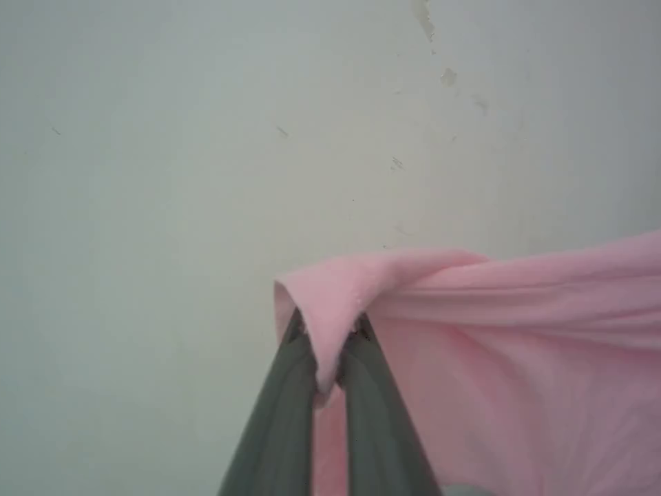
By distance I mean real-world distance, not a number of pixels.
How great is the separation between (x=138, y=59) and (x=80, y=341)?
283mm

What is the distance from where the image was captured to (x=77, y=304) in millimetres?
336

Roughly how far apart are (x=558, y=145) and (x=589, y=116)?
5.5 centimetres

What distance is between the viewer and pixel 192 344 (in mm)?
365

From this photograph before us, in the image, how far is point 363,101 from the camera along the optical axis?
347mm

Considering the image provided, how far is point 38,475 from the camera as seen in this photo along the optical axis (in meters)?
0.384

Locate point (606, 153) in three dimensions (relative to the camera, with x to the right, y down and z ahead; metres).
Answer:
(0.329, -0.112, 0.384)

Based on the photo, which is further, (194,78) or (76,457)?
(76,457)

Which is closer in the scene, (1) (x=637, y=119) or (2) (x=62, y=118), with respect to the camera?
(2) (x=62, y=118)

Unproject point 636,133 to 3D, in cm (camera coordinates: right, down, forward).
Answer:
(37.2, -13.9, 38.7)

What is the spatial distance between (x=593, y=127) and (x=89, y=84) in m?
0.536

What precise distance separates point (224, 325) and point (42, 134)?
0.814ft

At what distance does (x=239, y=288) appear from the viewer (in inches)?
13.99

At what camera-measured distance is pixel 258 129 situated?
33.6 centimetres

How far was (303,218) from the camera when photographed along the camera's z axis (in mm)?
350

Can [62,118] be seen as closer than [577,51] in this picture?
Yes

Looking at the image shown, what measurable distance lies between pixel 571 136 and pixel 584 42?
116 millimetres

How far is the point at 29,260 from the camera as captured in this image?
32.1 cm

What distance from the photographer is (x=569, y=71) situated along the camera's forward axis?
0.370 meters

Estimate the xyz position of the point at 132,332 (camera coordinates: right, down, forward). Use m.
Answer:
(-0.202, 0.086, 0.352)

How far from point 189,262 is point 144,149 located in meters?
0.116
